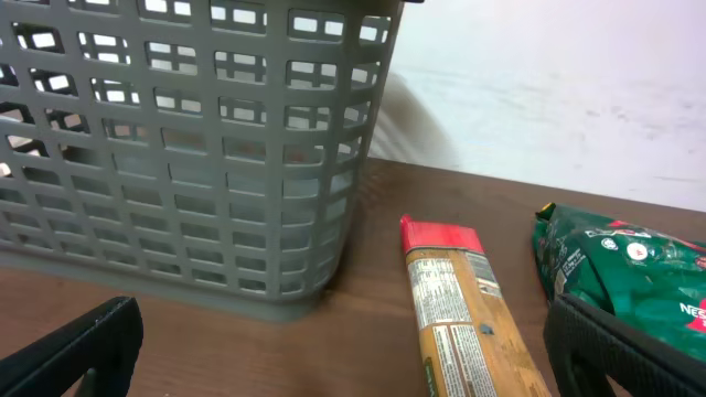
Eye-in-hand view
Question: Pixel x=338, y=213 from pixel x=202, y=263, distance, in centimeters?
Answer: roughly 10 centimeters

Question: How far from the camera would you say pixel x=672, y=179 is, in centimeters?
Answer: Somewhere near 57 centimeters.

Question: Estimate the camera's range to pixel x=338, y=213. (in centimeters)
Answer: Its depth is about 25 centimeters.

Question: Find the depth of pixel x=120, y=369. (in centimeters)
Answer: 9 centimeters, roughly.

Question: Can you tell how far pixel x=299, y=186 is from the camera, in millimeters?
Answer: It's 224 millimeters away.

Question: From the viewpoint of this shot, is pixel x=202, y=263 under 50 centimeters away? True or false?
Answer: True

